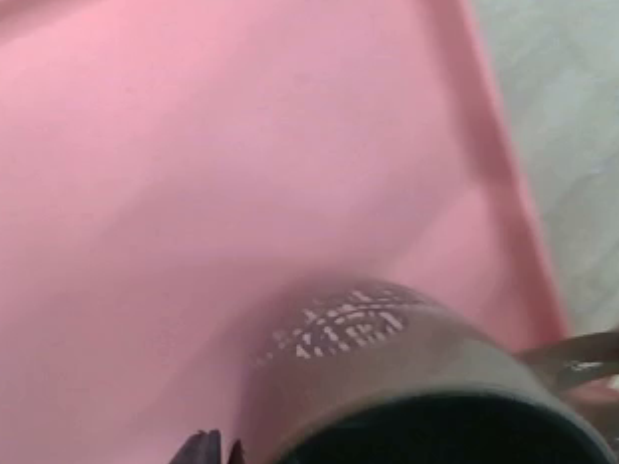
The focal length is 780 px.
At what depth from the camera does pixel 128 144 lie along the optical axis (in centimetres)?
18.2

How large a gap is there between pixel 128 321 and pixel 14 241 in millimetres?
32

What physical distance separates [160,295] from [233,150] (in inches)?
1.56

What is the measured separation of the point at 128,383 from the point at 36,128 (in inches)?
2.52

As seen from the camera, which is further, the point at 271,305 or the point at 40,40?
the point at 271,305

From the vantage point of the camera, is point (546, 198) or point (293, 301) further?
point (546, 198)

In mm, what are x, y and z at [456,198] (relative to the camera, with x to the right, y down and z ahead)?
(40, -9, 216)

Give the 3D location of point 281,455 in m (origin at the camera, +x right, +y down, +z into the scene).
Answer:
(-0.004, 0.033, 0.112)

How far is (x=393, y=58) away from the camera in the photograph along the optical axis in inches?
8.01

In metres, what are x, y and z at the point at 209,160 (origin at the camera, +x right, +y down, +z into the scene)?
(-0.024, -0.017, 0.189)

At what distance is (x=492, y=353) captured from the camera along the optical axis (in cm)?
13.6

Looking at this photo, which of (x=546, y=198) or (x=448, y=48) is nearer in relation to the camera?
(x=448, y=48)

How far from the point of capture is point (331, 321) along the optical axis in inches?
5.86

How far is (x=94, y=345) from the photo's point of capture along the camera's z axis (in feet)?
0.604

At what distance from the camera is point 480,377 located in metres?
0.117

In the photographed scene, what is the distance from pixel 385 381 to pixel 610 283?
0.500 ft

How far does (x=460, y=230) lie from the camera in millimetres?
217

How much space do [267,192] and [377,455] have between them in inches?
2.83

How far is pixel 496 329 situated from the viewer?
0.740ft

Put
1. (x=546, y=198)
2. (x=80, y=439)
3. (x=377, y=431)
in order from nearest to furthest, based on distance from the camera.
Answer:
1. (x=377, y=431)
2. (x=80, y=439)
3. (x=546, y=198)

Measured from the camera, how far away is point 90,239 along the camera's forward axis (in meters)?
0.181

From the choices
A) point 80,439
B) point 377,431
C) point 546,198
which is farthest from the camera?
point 546,198
